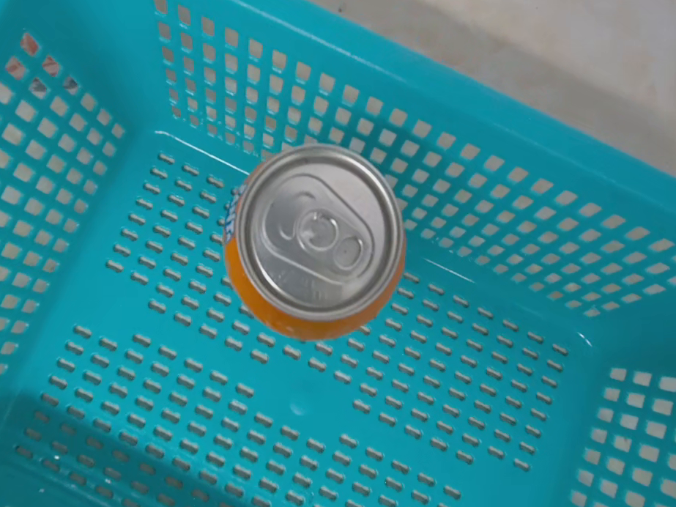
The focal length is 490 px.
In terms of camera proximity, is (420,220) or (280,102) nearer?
(280,102)

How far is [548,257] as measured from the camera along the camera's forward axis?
249mm

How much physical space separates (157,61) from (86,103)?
0.127 ft

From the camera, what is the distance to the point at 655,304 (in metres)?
0.241

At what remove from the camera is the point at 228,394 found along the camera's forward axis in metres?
0.258

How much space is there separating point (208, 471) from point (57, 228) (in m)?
0.137

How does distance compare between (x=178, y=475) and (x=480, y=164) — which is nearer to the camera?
(x=480, y=164)

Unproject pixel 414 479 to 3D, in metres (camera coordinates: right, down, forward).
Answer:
(0.039, 0.111, 0.265)

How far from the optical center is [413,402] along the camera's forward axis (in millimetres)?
269

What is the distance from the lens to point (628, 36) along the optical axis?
12.64 inches

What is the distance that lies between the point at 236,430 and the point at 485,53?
252 millimetres

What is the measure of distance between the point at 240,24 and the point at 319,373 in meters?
0.166

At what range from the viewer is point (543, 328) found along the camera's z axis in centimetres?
28.6

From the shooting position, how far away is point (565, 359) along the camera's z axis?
0.284 meters

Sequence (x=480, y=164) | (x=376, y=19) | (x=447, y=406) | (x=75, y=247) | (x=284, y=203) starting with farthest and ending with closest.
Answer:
(x=376, y=19) → (x=447, y=406) → (x=75, y=247) → (x=480, y=164) → (x=284, y=203)

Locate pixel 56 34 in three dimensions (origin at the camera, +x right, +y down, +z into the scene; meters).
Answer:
(-0.114, -0.083, 0.189)

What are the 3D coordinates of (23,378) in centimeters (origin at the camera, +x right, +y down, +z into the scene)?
(-16.1, 5.9, 24.1)

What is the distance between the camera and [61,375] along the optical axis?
9.72 inches

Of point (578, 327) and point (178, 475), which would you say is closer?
point (178, 475)

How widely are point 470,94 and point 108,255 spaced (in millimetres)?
195

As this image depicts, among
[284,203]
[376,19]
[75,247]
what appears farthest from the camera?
[376,19]

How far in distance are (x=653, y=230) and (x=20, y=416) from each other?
0.300 metres

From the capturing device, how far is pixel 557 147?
0.627 ft
